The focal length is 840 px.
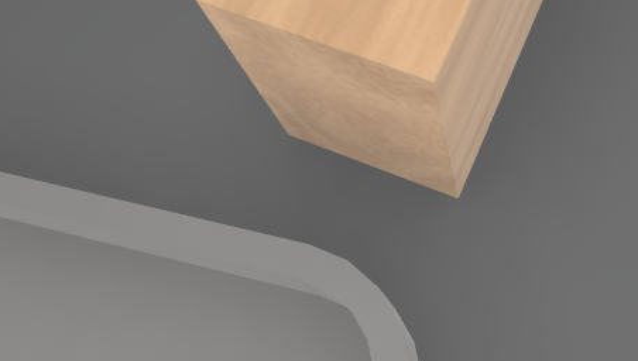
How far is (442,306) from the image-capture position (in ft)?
0.636

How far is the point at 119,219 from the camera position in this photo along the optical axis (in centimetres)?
19.1

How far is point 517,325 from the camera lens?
0.619 feet

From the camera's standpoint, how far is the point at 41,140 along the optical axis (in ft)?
0.758

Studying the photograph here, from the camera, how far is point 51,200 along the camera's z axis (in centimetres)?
19.6

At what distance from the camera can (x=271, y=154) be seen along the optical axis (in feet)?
0.707

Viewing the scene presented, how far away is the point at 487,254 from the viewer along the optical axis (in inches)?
7.69

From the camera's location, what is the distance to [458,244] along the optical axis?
198 millimetres

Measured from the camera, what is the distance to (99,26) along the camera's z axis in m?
0.239
